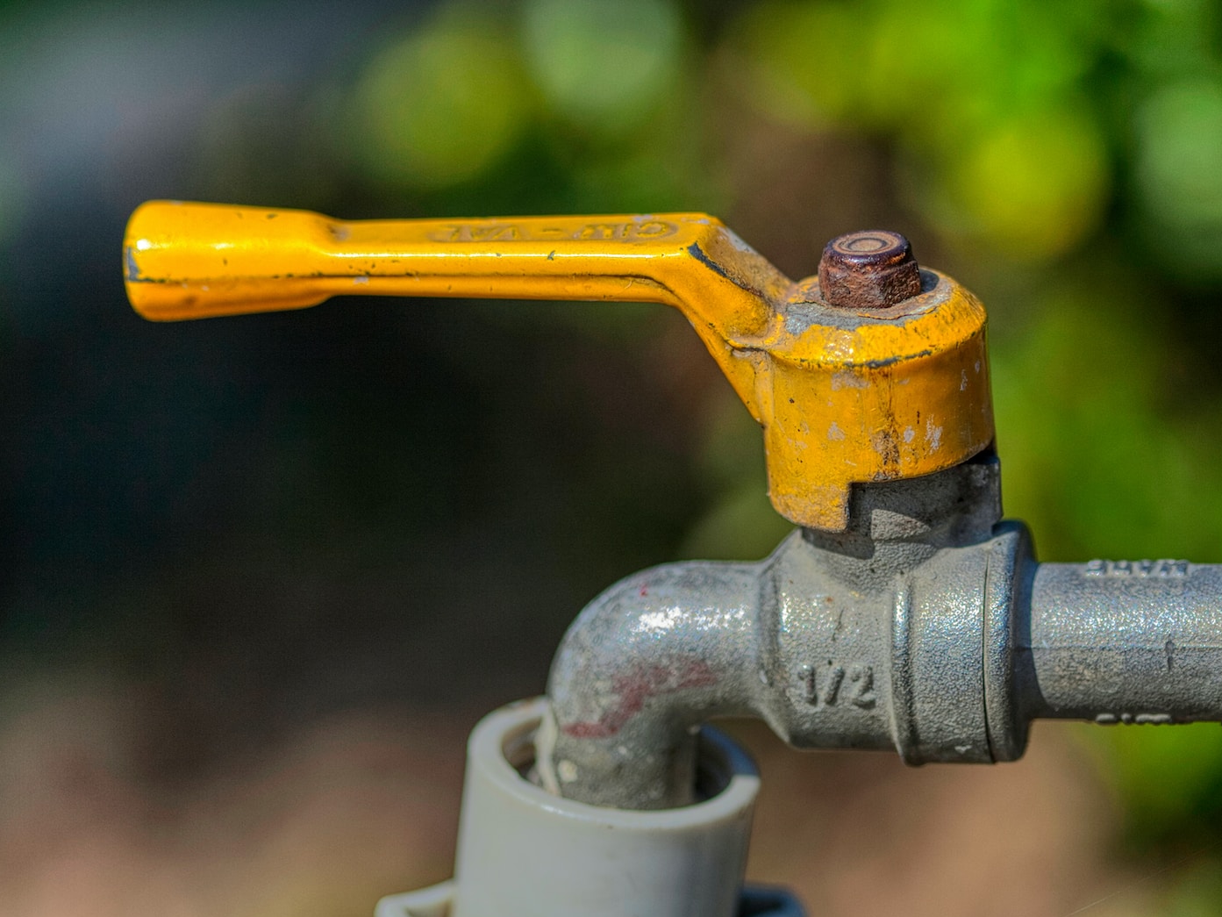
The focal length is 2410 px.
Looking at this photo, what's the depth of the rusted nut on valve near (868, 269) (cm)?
26.7
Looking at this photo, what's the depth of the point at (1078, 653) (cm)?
27.2
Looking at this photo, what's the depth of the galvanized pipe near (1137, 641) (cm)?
27.0
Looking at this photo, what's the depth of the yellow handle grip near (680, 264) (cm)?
27.4
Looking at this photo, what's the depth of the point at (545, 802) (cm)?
29.1
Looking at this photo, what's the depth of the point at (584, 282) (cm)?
27.8
